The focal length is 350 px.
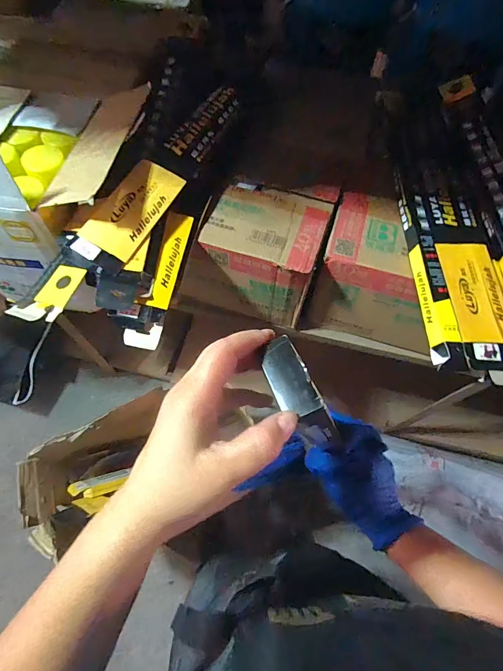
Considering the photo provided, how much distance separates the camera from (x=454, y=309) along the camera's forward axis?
1.584 ft

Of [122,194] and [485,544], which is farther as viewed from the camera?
[485,544]

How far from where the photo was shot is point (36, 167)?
536 mm

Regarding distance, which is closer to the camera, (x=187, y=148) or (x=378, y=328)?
(x=187, y=148)

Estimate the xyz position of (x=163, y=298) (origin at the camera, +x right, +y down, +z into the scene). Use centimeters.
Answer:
(-13.1, -5.4, 51.2)

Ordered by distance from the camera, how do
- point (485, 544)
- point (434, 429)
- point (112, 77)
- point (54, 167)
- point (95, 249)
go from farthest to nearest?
point (434, 429), point (485, 544), point (112, 77), point (54, 167), point (95, 249)

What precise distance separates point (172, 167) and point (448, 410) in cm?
125.3

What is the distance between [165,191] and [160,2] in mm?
509

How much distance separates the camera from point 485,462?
1.232 m

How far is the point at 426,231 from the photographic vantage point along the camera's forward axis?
549 millimetres

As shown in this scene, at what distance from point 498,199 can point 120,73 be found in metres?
0.701

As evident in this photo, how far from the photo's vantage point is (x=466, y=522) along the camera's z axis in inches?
39.55

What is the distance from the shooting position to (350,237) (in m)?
0.575

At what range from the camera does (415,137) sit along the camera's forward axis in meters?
0.671

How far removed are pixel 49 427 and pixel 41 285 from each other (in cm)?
109.1

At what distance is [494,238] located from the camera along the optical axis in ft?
1.771

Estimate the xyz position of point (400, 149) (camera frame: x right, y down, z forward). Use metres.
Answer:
(0.288, -0.359, 0.667)

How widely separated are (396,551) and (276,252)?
1.403ft

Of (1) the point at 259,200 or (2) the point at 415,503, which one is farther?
(2) the point at 415,503

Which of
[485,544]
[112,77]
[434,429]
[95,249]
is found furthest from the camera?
[434,429]

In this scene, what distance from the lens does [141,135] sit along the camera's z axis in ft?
1.867

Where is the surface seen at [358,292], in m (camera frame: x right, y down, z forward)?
(0.189, -0.076, 0.614)
